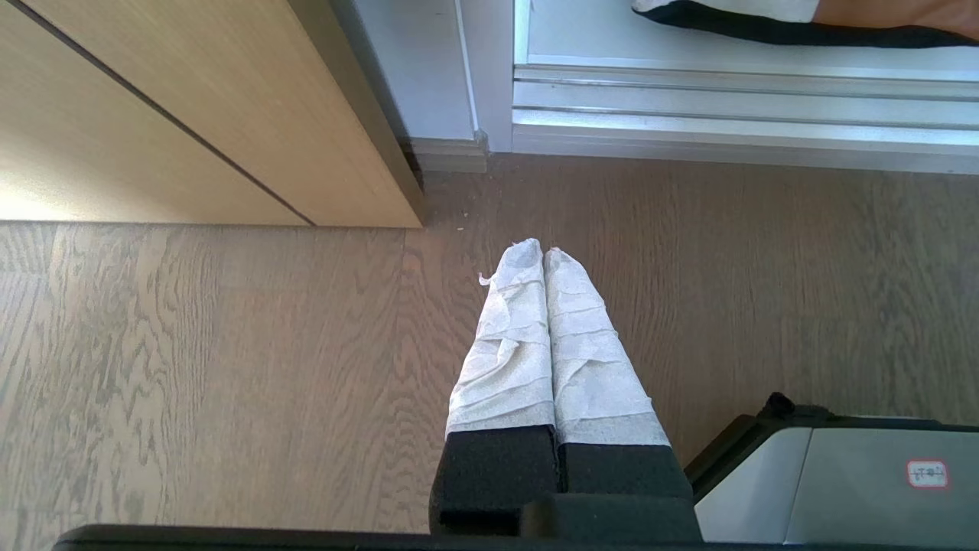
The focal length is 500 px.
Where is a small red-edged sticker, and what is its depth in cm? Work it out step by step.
Pixel: (926, 469)
Edges: (907, 474), (948, 474)
Span in the image = 948 - 907 = 41 px
Real span ≈ 3.3 cm
Depth = focal length * real span / span in the image = 500 * 3.3 / 41 = 40.2 cm
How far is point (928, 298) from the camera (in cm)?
70.4
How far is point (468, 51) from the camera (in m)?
0.512
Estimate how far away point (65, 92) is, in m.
0.382
